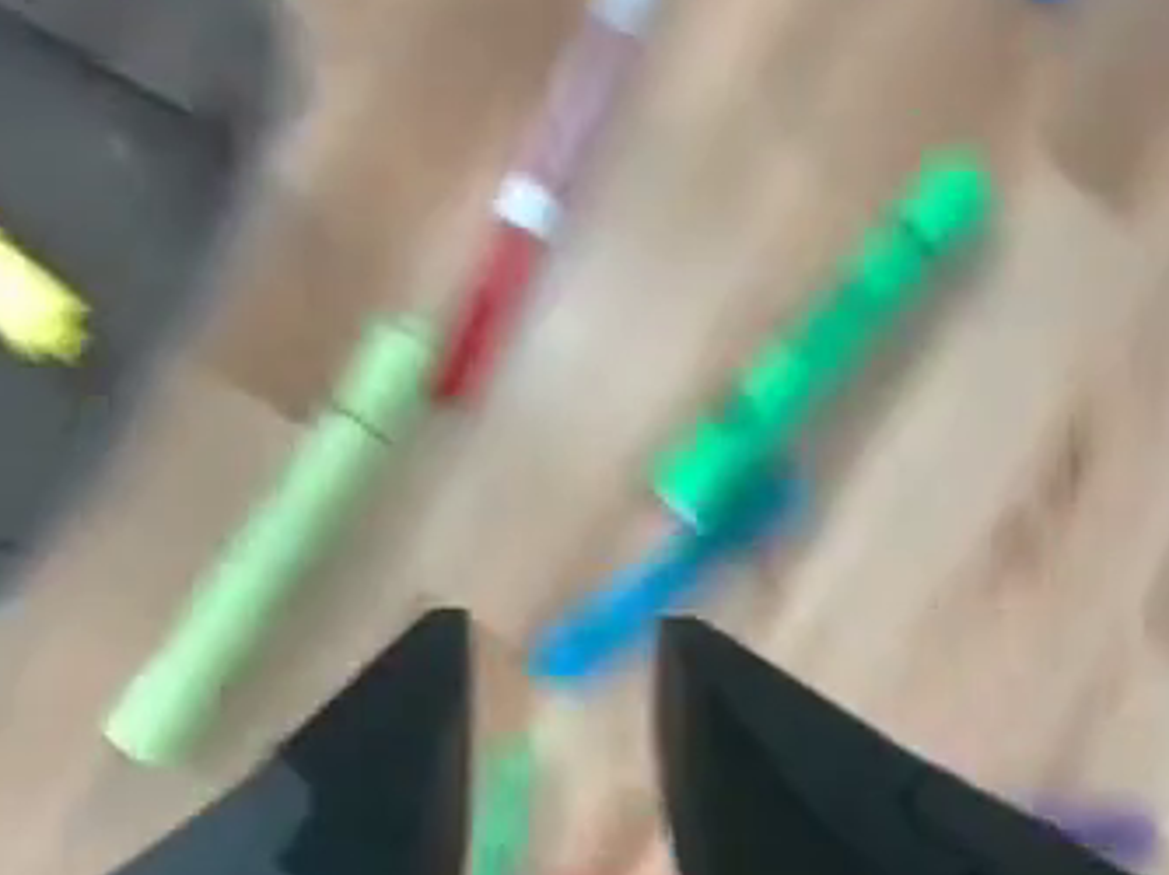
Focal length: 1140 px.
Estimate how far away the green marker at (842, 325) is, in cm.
31.3
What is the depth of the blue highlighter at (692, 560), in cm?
29.8
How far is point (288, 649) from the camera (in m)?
0.280
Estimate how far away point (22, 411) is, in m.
0.272
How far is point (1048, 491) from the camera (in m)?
0.309
